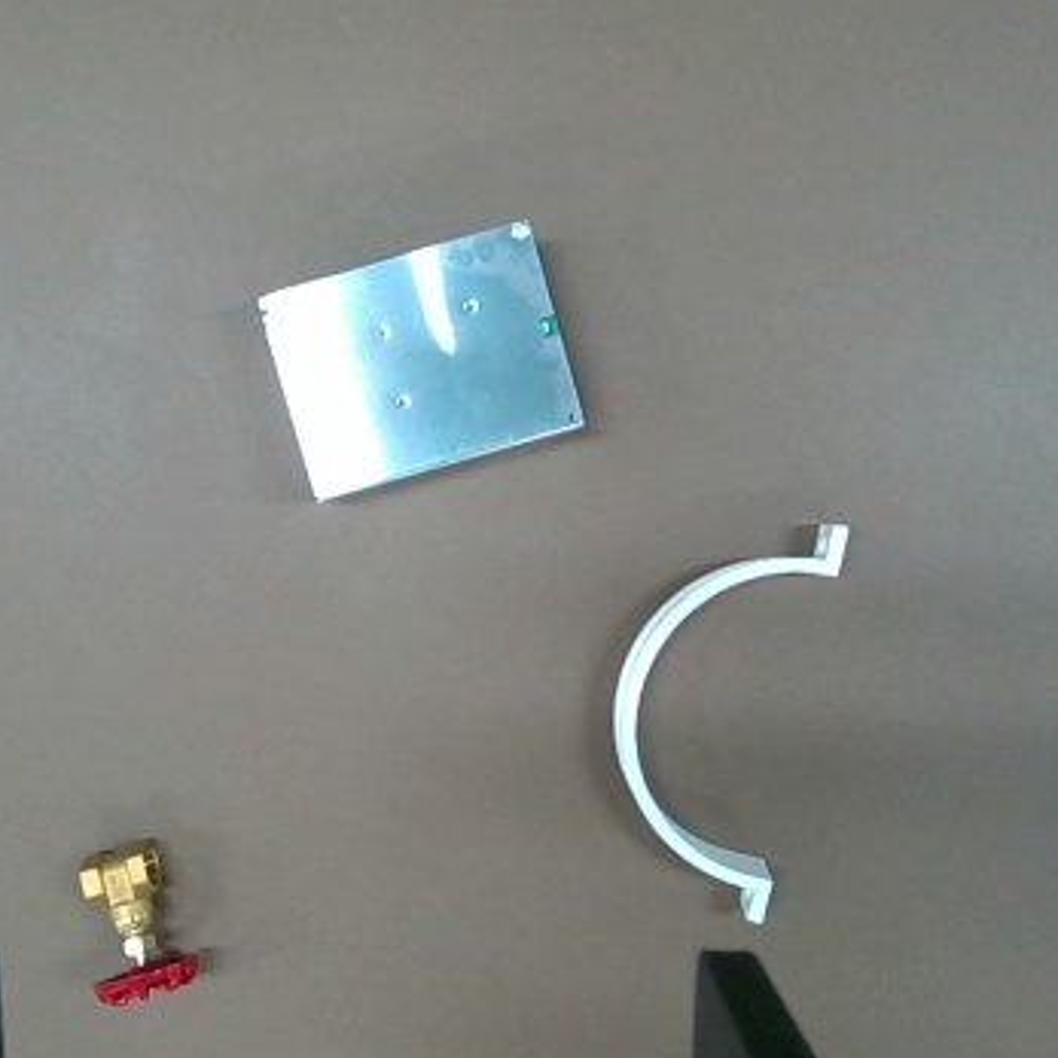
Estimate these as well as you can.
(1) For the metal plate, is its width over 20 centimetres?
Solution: nope
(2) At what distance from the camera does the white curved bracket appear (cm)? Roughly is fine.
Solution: approximately 58 centimetres
